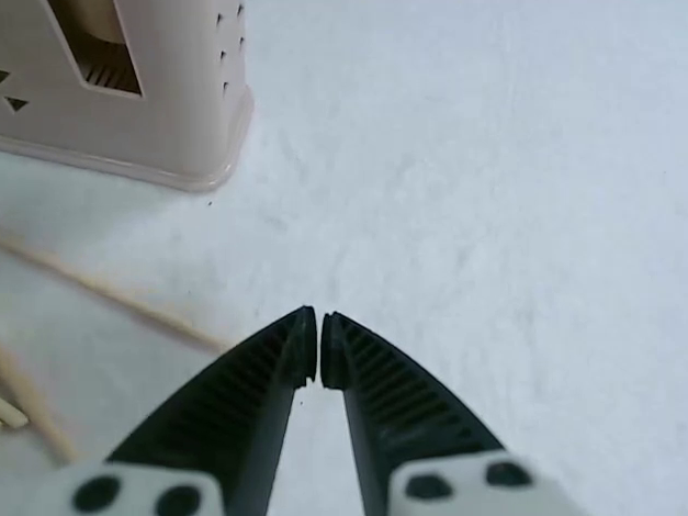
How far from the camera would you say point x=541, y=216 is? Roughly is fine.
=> 26 cm
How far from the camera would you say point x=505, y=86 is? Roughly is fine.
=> 30 cm
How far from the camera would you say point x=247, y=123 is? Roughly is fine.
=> 26 cm
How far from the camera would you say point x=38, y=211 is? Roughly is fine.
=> 23 cm
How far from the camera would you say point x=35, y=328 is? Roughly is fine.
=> 20 cm
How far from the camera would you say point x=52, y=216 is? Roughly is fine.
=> 23 cm
